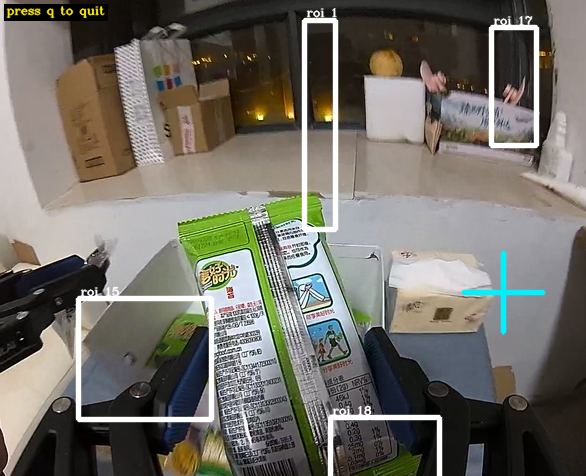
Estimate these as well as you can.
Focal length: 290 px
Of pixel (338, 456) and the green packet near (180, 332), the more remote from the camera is the green packet near (180, 332).
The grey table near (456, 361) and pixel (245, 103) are 98 cm apart.
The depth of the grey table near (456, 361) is 30 cm.
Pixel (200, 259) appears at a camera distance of 13 cm.
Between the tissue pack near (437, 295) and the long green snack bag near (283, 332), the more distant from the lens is the tissue pack.
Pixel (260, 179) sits 54 cm from the camera.
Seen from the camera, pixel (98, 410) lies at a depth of 6 cm.
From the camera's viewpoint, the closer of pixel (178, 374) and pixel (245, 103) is pixel (178, 374).
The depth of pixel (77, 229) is 65 cm.
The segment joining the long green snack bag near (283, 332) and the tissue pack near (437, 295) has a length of 27 cm.
